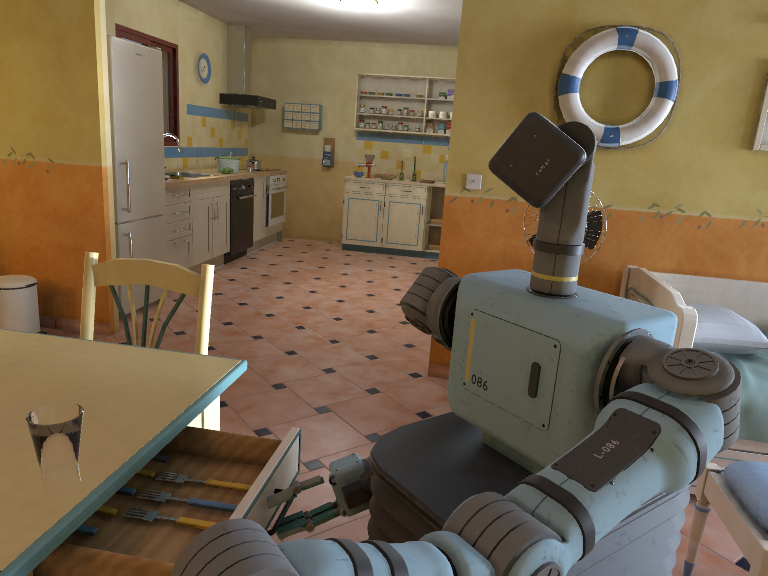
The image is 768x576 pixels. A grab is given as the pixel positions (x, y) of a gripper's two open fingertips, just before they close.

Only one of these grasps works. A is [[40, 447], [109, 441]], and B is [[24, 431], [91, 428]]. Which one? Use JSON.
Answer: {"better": "B", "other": "finger_hits_object"}

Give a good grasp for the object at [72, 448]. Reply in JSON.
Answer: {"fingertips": [[19, 438], [92, 426]]}

